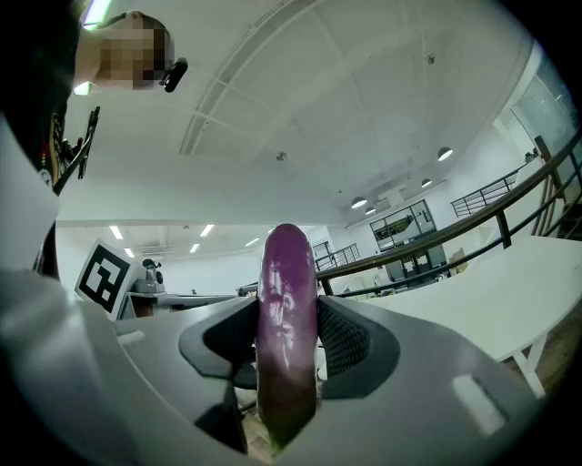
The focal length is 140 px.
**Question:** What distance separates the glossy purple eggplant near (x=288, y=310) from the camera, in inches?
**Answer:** 3.3 in

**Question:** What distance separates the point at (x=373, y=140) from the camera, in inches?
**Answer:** 115.9 in

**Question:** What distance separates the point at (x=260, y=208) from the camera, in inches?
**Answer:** 115.9 in

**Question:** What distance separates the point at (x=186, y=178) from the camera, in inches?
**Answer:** 74.6 in

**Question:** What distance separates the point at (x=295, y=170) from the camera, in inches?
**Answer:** 130.0 in

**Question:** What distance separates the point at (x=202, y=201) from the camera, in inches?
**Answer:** 80.6 in

